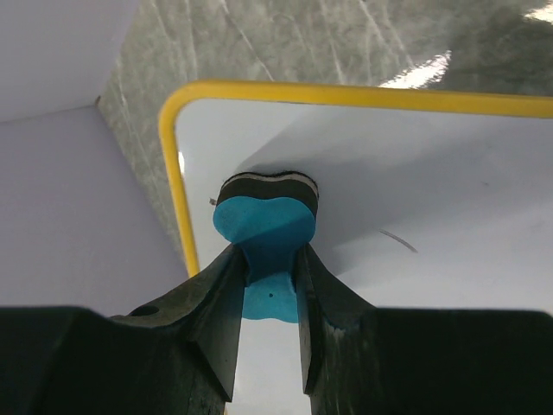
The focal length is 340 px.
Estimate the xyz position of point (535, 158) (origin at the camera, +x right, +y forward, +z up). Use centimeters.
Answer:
(8.1, 10.8, 1.5)

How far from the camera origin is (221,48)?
306mm

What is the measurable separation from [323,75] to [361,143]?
142mm

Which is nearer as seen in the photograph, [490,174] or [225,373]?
[225,373]

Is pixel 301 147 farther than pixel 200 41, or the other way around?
pixel 200 41

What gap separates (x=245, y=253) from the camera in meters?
0.133

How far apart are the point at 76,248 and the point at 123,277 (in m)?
0.098

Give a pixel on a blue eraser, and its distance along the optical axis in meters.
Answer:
[264, 220], 0.125 meters

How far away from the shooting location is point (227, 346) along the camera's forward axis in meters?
0.098

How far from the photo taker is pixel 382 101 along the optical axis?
0.361ft

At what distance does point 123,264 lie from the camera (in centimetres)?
64.5

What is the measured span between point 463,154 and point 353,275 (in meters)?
0.067

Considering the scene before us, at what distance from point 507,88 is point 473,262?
9.4 centimetres

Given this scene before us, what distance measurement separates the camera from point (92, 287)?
0.612 metres

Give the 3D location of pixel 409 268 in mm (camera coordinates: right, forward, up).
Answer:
(53, 142, -26)

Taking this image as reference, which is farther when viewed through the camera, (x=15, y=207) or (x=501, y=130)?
(x=15, y=207)

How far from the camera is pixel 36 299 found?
0.564 metres

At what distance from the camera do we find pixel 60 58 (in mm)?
431
